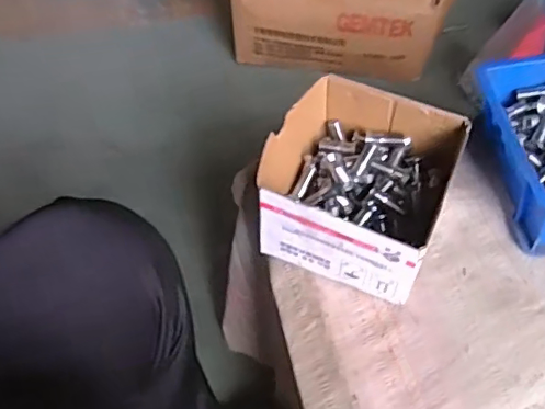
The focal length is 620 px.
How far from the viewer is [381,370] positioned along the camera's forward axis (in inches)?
17.83

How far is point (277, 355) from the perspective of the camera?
27.66 inches

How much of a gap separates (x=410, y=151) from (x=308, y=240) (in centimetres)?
13.7

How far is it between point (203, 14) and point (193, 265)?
0.59 metres

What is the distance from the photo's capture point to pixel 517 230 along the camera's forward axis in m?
0.53

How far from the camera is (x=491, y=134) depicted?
0.56 m

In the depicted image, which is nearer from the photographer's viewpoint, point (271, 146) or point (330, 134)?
point (271, 146)

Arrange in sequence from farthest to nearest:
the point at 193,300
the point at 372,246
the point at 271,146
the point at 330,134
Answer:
the point at 193,300 > the point at 330,134 > the point at 271,146 > the point at 372,246

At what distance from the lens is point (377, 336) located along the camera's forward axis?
1.542 feet

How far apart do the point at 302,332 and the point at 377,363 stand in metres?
0.06

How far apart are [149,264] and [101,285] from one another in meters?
0.03

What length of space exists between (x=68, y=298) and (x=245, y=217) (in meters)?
0.25

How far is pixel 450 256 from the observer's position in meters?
0.52

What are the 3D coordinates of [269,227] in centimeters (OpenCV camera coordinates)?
(-0.2, 1.8, 48.8)

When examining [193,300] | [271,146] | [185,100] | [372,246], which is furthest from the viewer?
[185,100]

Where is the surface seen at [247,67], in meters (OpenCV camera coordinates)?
(-0.045, -0.251, 1.150)

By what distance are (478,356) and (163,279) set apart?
0.24 meters

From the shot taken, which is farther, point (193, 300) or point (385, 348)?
point (193, 300)

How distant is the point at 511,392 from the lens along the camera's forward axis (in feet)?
1.45

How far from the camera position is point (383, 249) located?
17.17 inches

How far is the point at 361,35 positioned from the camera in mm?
1046

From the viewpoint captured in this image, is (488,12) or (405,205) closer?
(405,205)

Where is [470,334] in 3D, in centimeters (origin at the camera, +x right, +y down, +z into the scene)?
(15.5, 10.2, 46.6)
